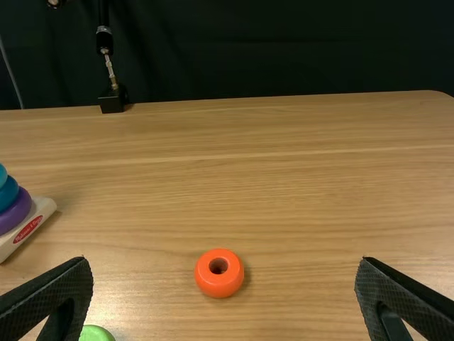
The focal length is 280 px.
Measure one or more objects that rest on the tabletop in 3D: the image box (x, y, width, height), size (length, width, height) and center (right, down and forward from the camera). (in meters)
1. orange ring: [194, 249, 50, 49]; [0.041, 0.039, 0.021]; [-0.006, 0.094, 0.243] m

